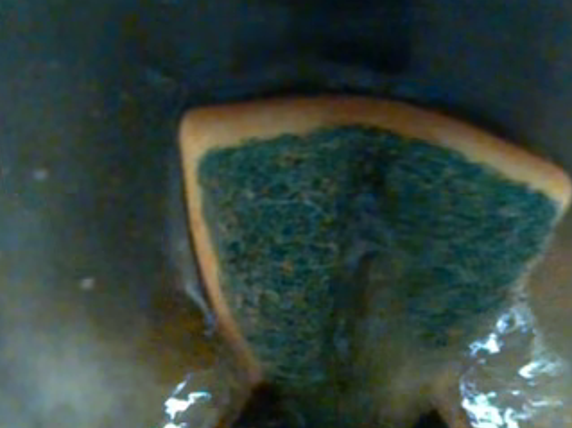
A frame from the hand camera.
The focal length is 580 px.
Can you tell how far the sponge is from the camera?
8.1 centimeters
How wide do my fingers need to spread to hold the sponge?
5.3 centimeters
